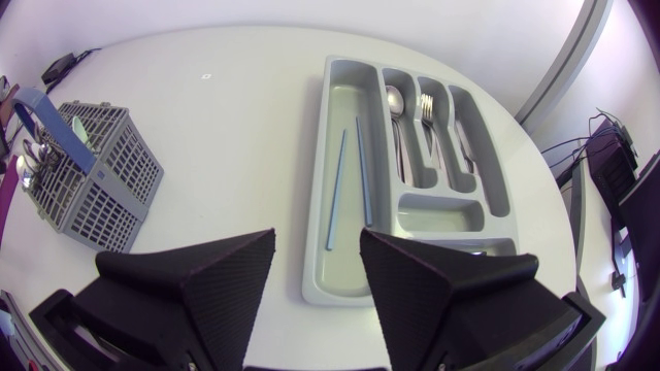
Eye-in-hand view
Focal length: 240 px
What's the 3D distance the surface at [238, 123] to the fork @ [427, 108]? 31.6cm
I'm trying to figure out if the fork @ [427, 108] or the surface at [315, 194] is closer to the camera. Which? the surface at [315, 194]
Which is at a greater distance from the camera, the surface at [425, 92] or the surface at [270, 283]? the surface at [425, 92]
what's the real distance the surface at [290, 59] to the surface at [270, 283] 41.4cm
